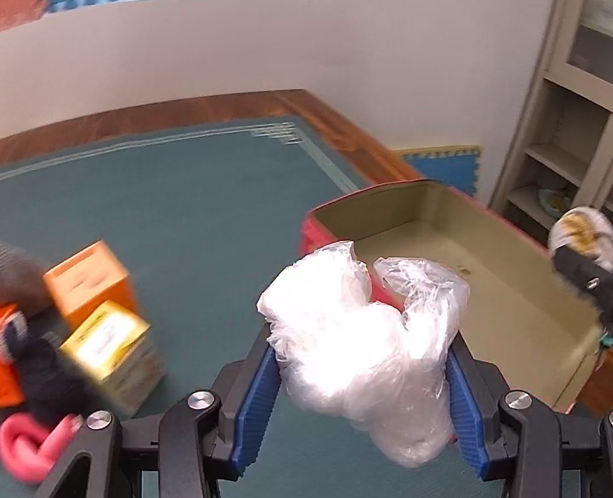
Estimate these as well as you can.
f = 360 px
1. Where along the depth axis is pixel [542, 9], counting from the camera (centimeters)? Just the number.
85.9
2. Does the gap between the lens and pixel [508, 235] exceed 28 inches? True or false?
False.
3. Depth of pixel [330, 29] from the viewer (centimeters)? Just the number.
72.0
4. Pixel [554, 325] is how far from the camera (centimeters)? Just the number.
28.1
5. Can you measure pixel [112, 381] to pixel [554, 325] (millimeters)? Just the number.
366
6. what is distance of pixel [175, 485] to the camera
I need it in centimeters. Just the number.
5.3
